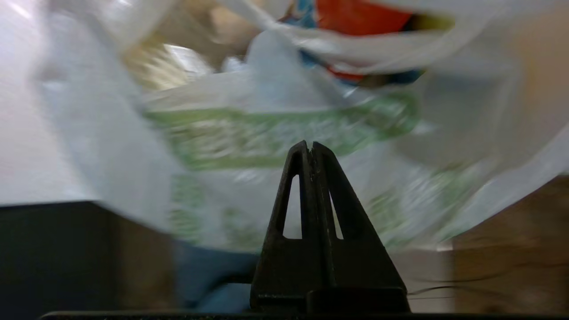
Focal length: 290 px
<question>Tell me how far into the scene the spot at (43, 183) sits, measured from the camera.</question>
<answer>302 millimeters.</answer>
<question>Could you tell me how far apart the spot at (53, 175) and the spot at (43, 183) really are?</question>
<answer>13 millimeters.</answer>
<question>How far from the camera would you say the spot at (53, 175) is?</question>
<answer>303 millimeters.</answer>
